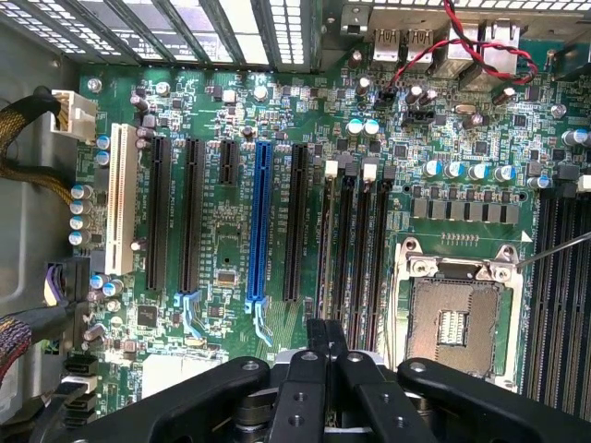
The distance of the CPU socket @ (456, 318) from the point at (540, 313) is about 4.8cm.
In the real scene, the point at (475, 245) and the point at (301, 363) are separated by 14.9cm, point to point.
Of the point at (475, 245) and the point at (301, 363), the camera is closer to the point at (301, 363).
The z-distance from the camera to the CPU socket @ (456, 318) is 21.1cm.
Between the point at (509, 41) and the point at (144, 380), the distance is 27.0cm.
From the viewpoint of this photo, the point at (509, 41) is 17.7cm away.
